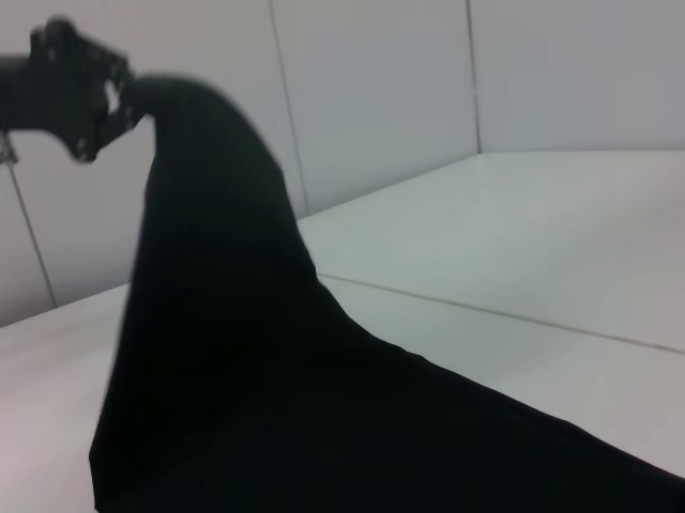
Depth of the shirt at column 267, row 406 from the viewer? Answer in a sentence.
The distance from the camera to the shirt at column 267, row 406 is 17.4in.
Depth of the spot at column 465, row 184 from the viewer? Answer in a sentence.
The distance from the camera to the spot at column 465, row 184 is 40.6in.
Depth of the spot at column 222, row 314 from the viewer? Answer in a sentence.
The distance from the camera to the spot at column 222, row 314 is 20.2in.
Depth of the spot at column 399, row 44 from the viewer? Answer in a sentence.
The distance from the camera to the spot at column 399, row 44 is 41.9in.
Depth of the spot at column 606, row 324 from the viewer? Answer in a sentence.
The distance from the camera to the spot at column 606, row 324 is 19.0in.
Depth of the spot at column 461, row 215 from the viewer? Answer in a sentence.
The distance from the camera to the spot at column 461, row 215 is 33.5in.
